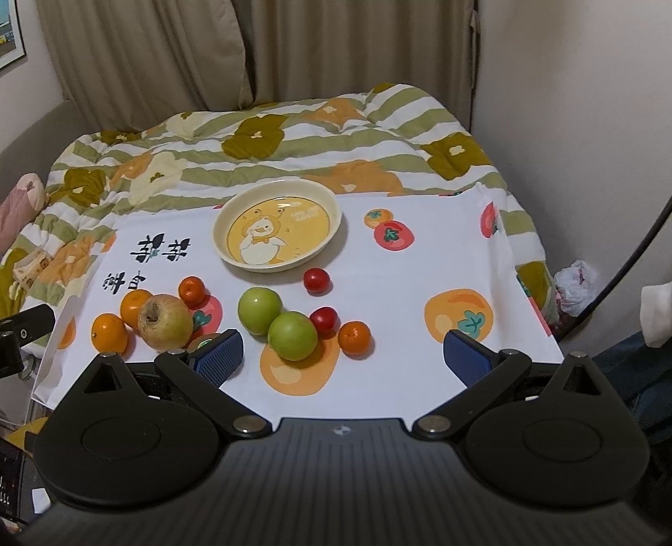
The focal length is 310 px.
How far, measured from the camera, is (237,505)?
37 mm

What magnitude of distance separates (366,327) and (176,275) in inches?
11.86

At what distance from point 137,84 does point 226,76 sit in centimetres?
59.3

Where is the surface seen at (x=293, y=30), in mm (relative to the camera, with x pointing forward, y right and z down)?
(1036, -188, -1030)

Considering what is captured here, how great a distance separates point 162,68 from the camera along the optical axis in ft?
3.51

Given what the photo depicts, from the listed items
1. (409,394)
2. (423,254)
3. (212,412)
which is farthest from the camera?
(423,254)

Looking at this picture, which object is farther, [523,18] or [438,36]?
[438,36]

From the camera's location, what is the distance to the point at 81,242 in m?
0.82

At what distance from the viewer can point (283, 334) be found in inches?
12.38

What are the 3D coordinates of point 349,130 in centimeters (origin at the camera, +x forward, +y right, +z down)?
(96.7, 4.3, -47.1)

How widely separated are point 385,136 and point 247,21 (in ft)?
2.64

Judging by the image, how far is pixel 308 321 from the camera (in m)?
0.32

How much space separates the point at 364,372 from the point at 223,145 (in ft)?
3.34

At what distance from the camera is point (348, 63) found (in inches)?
46.46

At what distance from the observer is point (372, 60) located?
3.843 feet

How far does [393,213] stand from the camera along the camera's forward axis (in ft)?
1.59

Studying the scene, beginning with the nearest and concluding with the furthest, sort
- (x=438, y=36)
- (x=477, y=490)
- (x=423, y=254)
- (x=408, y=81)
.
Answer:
(x=477, y=490) < (x=423, y=254) < (x=438, y=36) < (x=408, y=81)

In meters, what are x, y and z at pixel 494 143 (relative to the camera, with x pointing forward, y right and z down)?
(1.138, 0.676, -0.549)

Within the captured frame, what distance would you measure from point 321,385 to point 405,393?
8.9 centimetres

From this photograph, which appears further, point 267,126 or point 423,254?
point 267,126

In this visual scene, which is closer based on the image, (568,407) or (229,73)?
(568,407)

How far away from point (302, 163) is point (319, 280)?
63.1 centimetres

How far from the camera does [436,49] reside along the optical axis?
1102 millimetres
